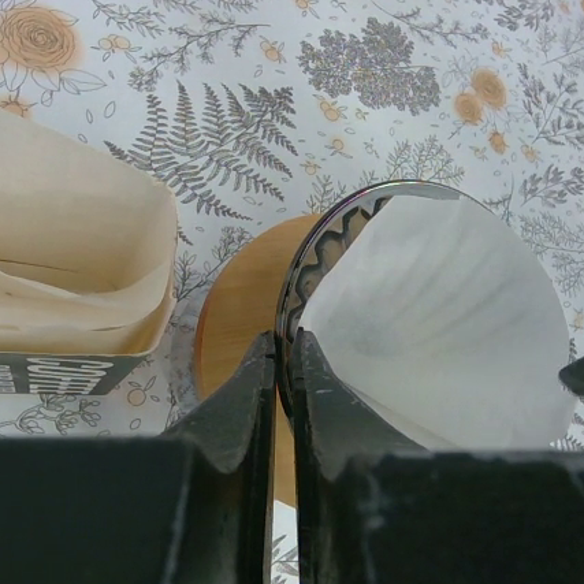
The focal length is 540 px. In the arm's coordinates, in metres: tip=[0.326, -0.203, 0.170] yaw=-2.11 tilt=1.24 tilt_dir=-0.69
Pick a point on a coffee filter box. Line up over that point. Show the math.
Coffee filter box: at (12, 256)
Going straight down, the gripper lands at: (172, 408)
Offset right in the picture ≈ -0.084 m
Offset up in the picture ≈ 0.058 m
Picture right, in the arm's axes = (cos(yaw), sin(yaw)) = (cos(-2.11), sin(-2.11)) = (-0.513, -0.858)
Picture up, in the arm's axes = (-sin(yaw), cos(yaw)) = (0.858, -0.513)
Move = offset right · picture right + offset up · picture up = -0.084 · (-0.513, -0.858) + 0.058 · (0.858, -0.513) = (0.093, 0.042) m
New position = tip + move = (0.326, -0.203) + (0.093, 0.042) = (0.419, -0.161) m
Distance to move = √(0.093² + 0.042²) = 0.102 m
Already lined up (within 0.02 m)? 0.102 ≥ 0.02, so no
